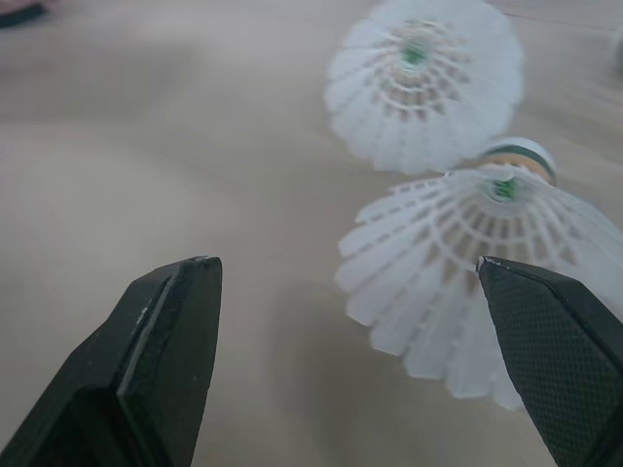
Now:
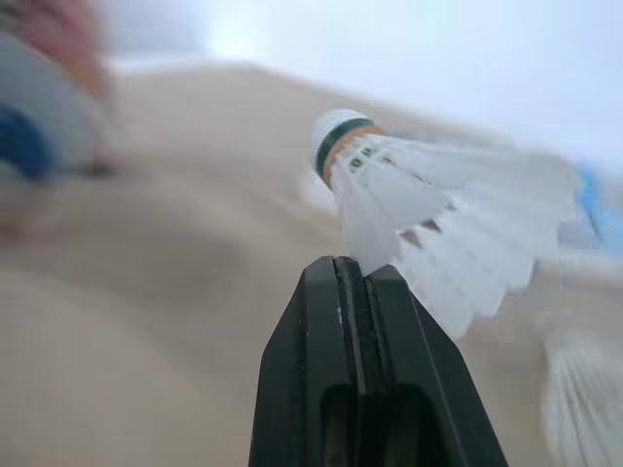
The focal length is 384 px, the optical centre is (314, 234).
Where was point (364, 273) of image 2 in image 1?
on the gripper
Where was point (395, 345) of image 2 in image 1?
on the gripper
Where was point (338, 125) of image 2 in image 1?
moved
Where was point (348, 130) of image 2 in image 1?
moved
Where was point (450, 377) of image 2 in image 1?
on the gripper
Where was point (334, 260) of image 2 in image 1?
on the gripper
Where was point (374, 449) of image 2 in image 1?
on the gripper
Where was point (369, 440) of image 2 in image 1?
on the gripper
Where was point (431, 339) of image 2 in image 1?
on the gripper
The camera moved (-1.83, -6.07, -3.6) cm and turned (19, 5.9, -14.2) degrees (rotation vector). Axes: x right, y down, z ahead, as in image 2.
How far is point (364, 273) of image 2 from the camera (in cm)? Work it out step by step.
Same point in image 1: it moves with the camera, so can't triangulate
Depth by eye: about 8.1 cm
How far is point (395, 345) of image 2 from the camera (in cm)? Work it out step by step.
Same point in image 1: it moves with the camera, so can't triangulate
Depth by eye: about 6.1 cm
